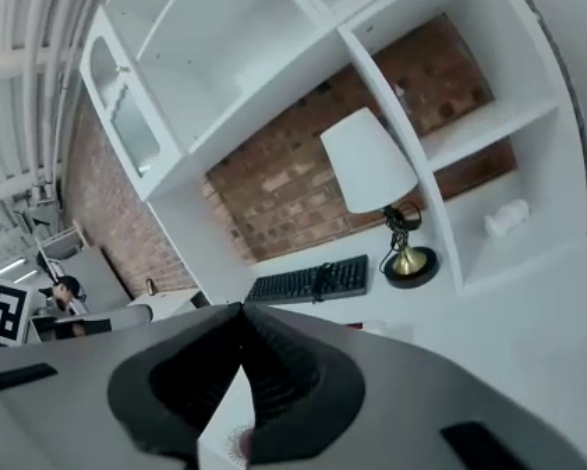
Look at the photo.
Query: Estimate the camera's range to the point at (377,201). Measure in centimetres.
Result: approximately 40.1 cm
Query: Estimate the camera's range to the point at (301,137). Measure in centimetres.
Result: approximately 64.3 cm
Query: Estimate the camera's range to the point at (176,147). Measure in centimetres.
Result: approximately 42.5 cm
Query: Estimate the camera's range to the point at (75,258). Measure in centimetres.
Result: approximately 162.3 cm
Query: Estimate the camera's range to the point at (155,197). Measure in centimetres.
Result: approximately 61.3 cm
Query: Estimate the camera's range to the point at (204,116). Measure in centimetres.
Result: approximately 53.2 cm
Query: How far does the point at (124,243) lie from the point of view of this shot in centimetres?
Result: approximately 158.8 cm
Query: What is the direct line distance between the point at (377,201) and the point at (155,197) in centimetres?
Result: approximately 66.8 cm
